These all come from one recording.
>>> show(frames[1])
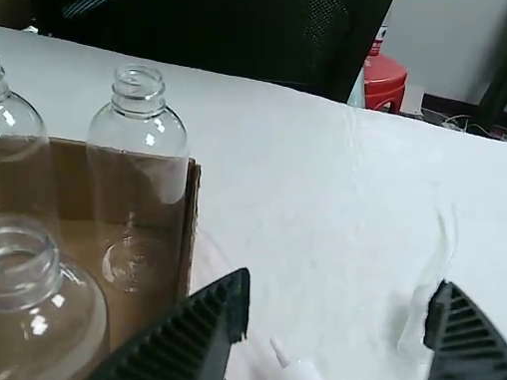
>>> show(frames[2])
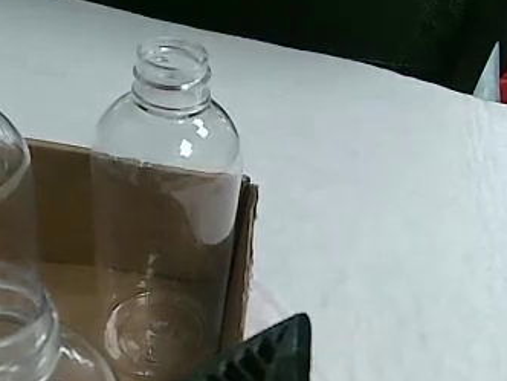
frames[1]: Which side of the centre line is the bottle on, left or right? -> left
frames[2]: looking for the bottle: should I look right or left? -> left
